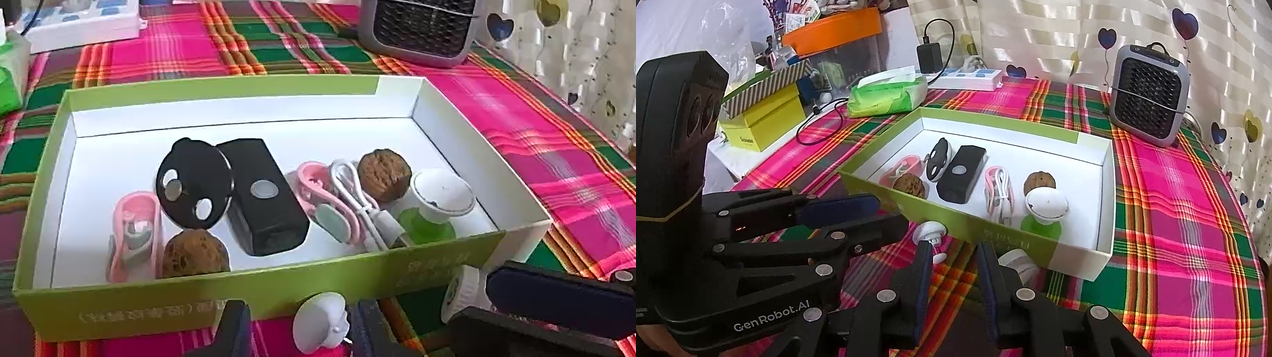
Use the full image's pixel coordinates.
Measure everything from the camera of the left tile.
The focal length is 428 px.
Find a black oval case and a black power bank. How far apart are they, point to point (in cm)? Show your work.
Black oval case: pixel (193, 184), depth ≈ 19.8 cm
Black power bank: pixel (262, 194), depth ≈ 19.5 cm
Difference across the image ≈ 3.4 cm
Depth difference = 19.8 − 19.5 = 0.3 cm
Distance = √(difference across the image² + depth difference²) = √(3.4² + 0.3²) = 3.4 cm
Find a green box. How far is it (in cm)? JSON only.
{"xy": [231, 289], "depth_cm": 14.8}
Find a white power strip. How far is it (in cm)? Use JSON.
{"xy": [85, 24], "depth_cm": 35.2}
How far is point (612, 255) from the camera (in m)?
0.23
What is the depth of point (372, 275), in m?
0.17
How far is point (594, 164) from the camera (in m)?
0.32
